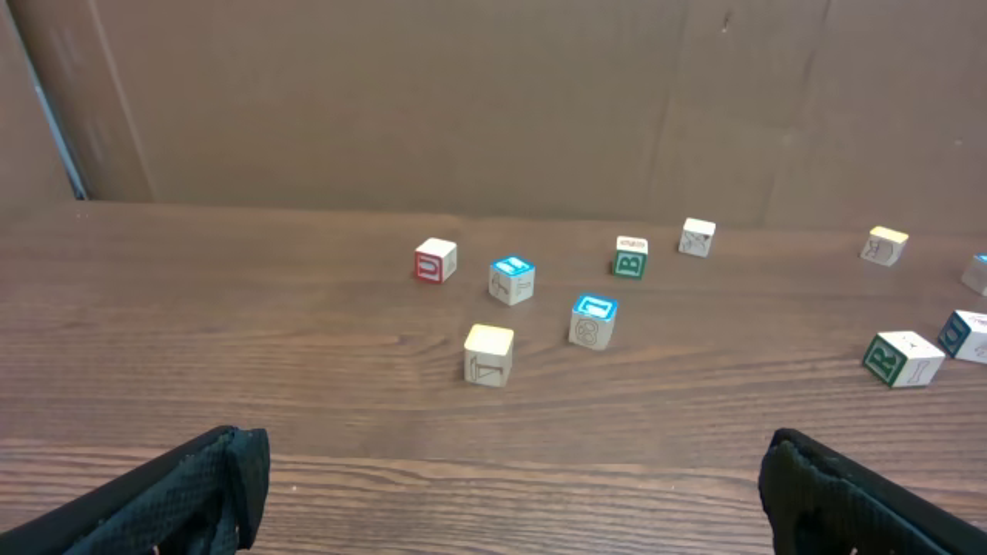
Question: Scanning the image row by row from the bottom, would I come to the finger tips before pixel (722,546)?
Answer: no

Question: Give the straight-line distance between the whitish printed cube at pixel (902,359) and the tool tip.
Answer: 40 cm

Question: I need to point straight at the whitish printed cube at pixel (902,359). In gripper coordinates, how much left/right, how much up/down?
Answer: 29 cm to the right, 14 cm down

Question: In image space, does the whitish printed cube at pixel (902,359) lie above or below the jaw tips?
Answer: above

